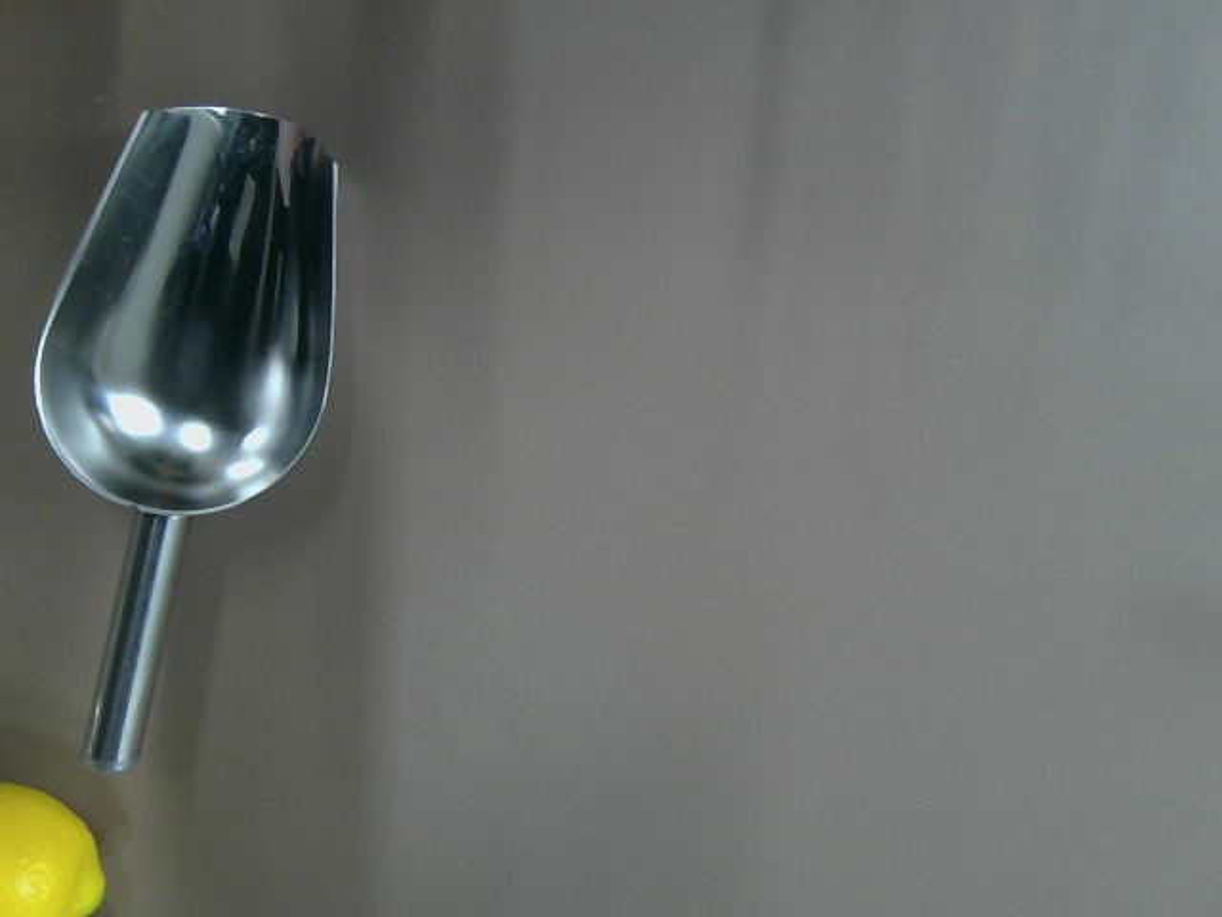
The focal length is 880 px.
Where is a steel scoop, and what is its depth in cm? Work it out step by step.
Pixel: (191, 314)
Edge pixels: (34, 374), (275, 482)
Size in the image = √((275 − 34)² + (482 − 374)²) = 264 px
Real size ≈ 8.7 cm
Depth = focal length × real size ÷ size in the image = 880 × 8.7 ÷ 264 = 29.0 cm
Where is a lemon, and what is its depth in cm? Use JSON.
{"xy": [37, 872], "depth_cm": 33.0}
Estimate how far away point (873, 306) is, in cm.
35.5
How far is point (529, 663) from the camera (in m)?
0.37
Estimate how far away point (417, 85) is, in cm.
33.0
